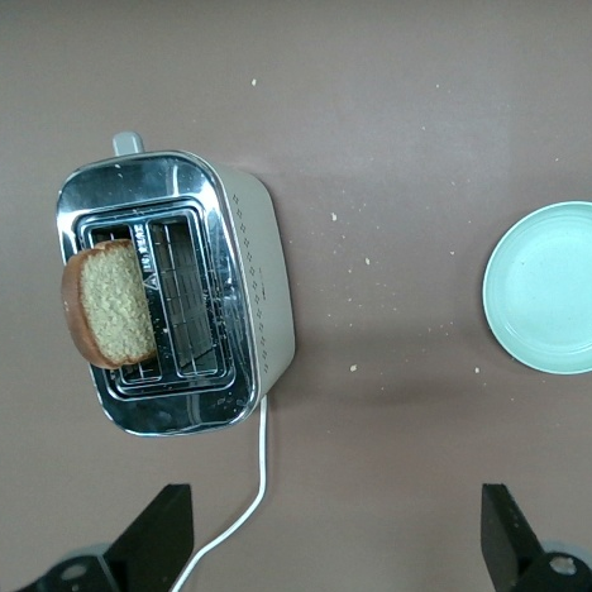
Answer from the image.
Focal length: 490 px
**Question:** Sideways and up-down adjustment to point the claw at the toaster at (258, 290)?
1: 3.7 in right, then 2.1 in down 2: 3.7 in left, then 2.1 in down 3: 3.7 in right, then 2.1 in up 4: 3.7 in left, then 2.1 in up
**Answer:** 4

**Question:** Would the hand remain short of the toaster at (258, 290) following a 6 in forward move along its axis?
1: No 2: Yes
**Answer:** 2

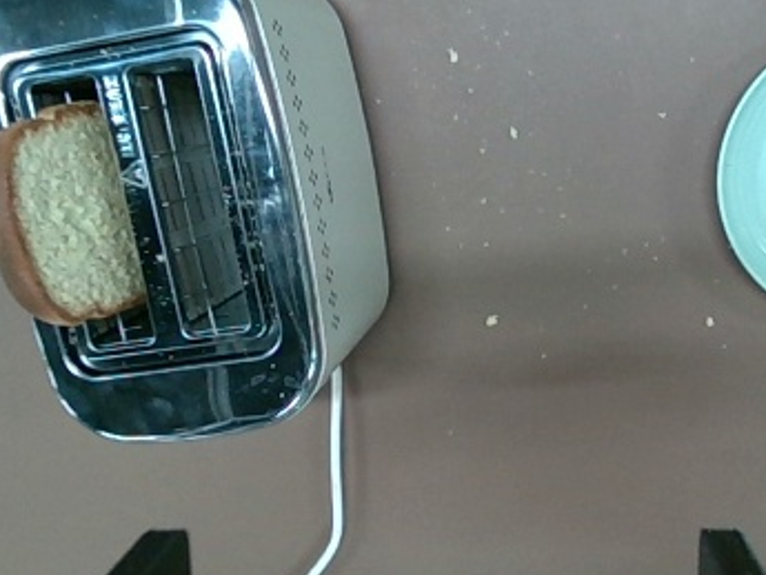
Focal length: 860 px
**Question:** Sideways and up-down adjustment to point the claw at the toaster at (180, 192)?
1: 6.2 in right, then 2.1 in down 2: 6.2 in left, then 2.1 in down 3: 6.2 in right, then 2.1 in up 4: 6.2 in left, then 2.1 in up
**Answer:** 4

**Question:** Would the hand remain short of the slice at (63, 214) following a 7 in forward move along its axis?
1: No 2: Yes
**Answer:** 2

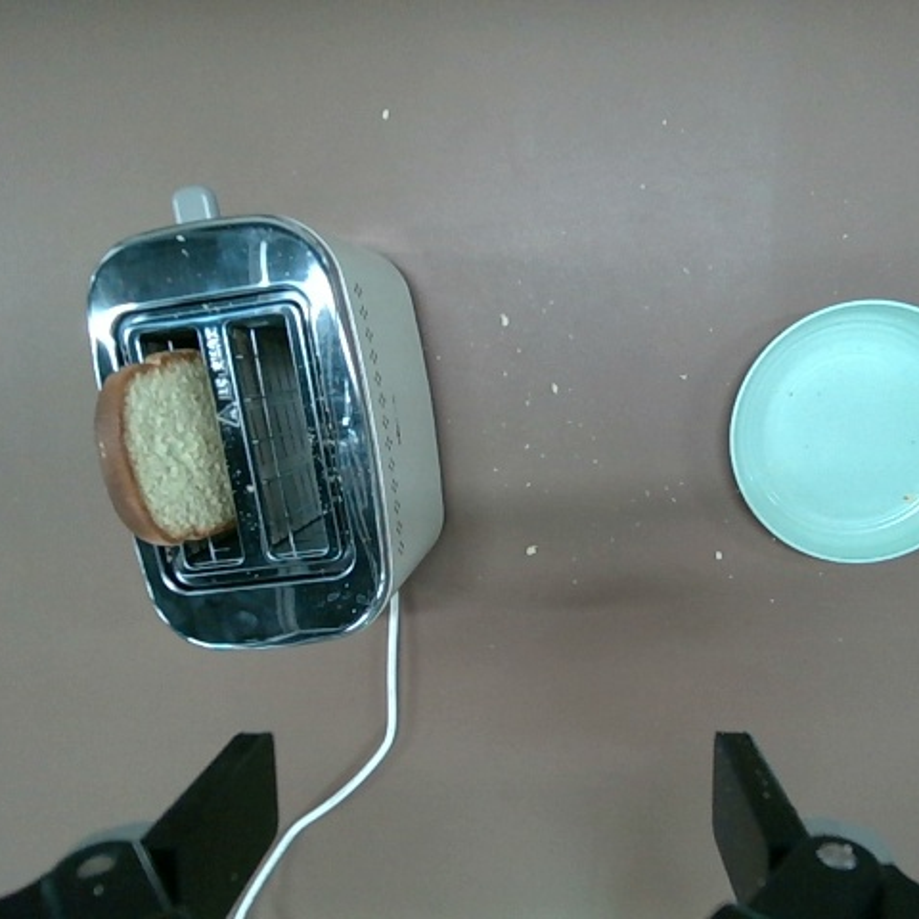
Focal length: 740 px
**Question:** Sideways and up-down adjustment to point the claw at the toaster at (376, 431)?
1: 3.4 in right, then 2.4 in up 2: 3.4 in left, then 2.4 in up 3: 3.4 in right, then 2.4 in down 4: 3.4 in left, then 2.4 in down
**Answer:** 2

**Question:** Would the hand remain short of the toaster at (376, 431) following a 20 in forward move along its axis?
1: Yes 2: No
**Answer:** 2

